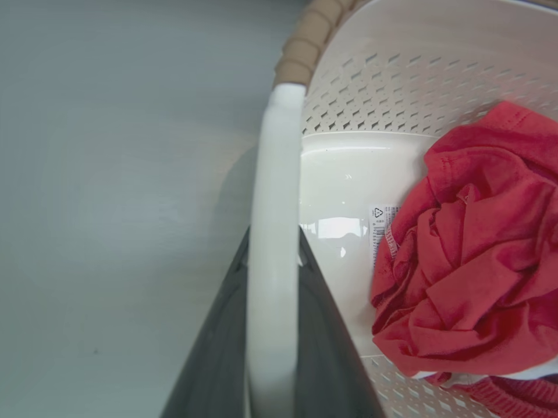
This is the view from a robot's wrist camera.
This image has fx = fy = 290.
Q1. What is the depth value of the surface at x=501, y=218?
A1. 6.9 inches

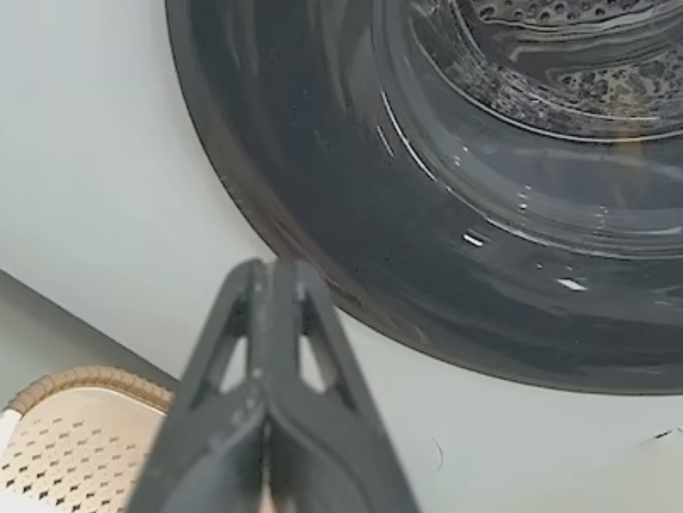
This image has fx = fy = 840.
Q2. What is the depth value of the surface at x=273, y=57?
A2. 16.4 inches

